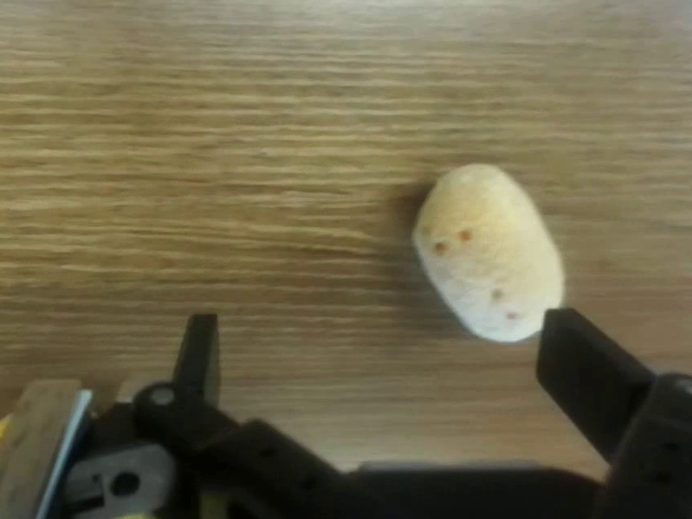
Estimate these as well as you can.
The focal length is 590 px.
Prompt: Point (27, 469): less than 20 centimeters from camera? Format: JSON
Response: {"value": true}

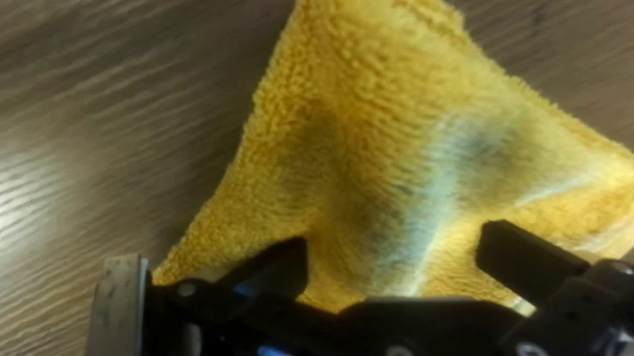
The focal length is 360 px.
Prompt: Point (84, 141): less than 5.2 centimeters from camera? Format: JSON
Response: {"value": false}

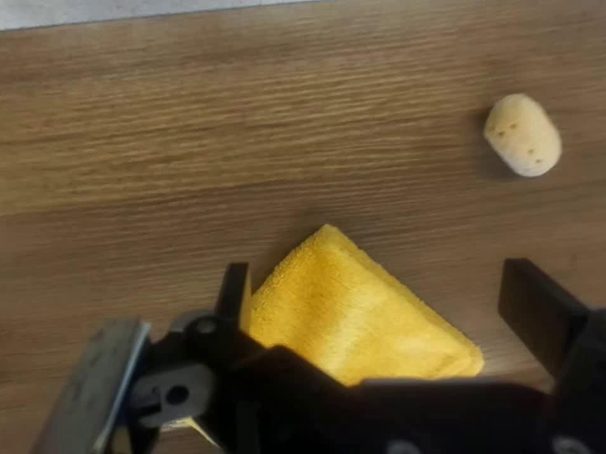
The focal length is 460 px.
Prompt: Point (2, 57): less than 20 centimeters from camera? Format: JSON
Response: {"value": false}

